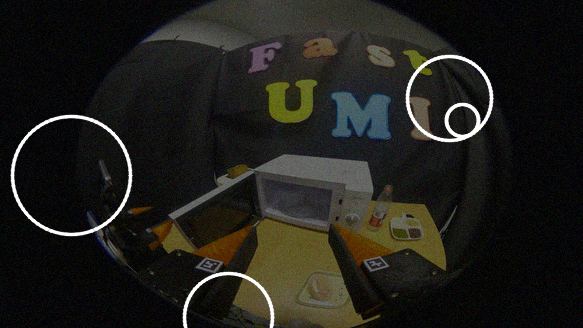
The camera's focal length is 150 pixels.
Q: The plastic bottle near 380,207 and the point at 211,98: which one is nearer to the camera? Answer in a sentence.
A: The plastic bottle near 380,207 is nearer the lens.
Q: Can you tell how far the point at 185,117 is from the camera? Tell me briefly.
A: Approximately 0.827 m.
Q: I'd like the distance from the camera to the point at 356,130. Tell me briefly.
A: 0.737 m.
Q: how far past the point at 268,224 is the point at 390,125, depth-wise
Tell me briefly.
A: By about 0.112 m.
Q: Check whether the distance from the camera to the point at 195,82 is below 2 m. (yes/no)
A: yes
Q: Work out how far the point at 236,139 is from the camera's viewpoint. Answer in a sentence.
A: The point at 236,139 sits about 0.923 m away.
